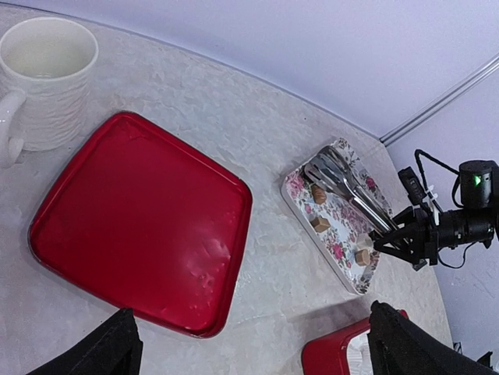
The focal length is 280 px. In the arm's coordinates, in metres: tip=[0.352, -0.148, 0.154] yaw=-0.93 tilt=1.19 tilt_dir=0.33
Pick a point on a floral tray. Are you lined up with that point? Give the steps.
Floral tray: at (337, 242)
Where the gripper would land, going straight down: (146, 338)
Offset right in the image ≈ 0.266 m
Offset up in the image ≈ 0.152 m
Image right, in the arm's axes = (cos(yaw), sin(yaw)) = (cos(-0.93), sin(-0.93)) = (0.598, -0.802)
Image up, in the arm's axes = (-sin(yaw), cos(yaw)) = (0.802, 0.598)
Move = offset right * image right + offset up * image up = 0.266 * (0.598, -0.802) + 0.152 * (0.802, 0.598) = (0.281, -0.122) m
Target = tip + move = (0.352, -0.148) + (0.281, -0.122) = (0.633, -0.270) m
Distance to move = sqrt(0.281^2 + (-0.122)^2) = 0.306 m
Lined up (within 0.02 m)? 0.306 >= 0.02, so no
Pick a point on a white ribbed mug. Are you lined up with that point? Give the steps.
White ribbed mug: at (49, 54)
Where the gripper would land, going straight down: (146, 338)
Offset right in the image ≈ -0.169 m
Offset up in the image ≈ 0.206 m
Image right, in the arm's axes = (cos(yaw), sin(yaw)) = (cos(-0.93), sin(-0.93)) = (0.598, -0.802)
Image up, in the arm's axes = (-sin(yaw), cos(yaw)) = (0.802, 0.598)
Move = offset right * image right + offset up * image up = -0.169 * (0.598, -0.802) + 0.206 * (0.802, 0.598) = (0.064, 0.259) m
Target = tip + move = (0.352, -0.148) + (0.064, 0.259) = (0.416, 0.111) m
Distance to move = sqrt(0.064^2 + 0.259^2) = 0.267 m
Lined up (within 0.02 m)? 0.267 >= 0.02, so no
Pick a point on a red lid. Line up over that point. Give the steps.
Red lid: at (141, 223)
Where the gripper would land, going straight down: (146, 338)
Offset right in the image ≈ -0.018 m
Offset up in the image ≈ 0.101 m
Image right, in the arm's axes = (cos(yaw), sin(yaw)) = (cos(-0.93), sin(-0.93)) = (0.598, -0.802)
Image up, in the arm's axes = (-sin(yaw), cos(yaw)) = (0.802, 0.598)
Move = offset right * image right + offset up * image up = -0.018 * (0.598, -0.802) + 0.101 * (0.802, 0.598) = (0.070, 0.075) m
Target = tip + move = (0.352, -0.148) + (0.070, 0.075) = (0.422, -0.073) m
Distance to move = sqrt(0.070^2 + 0.075^2) = 0.103 m
Already lined up (within 0.02 m)? 0.103 >= 0.02, so no
